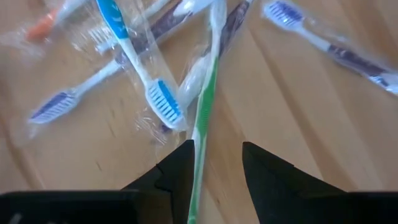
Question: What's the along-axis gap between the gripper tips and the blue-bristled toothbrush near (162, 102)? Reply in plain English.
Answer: 1.3 in along the approach axis.

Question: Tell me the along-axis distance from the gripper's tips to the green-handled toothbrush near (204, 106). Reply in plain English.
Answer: 1.7 in forward.

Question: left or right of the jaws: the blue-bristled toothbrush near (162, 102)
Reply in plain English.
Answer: I'd say left.

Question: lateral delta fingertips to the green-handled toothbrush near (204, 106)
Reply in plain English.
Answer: Estimate: 0.3 in left.

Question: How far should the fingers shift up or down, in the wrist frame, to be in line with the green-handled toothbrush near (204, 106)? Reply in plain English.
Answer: Roughly 0.4 in up.

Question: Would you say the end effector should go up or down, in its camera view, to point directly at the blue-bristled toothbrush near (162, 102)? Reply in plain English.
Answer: Direction: up.

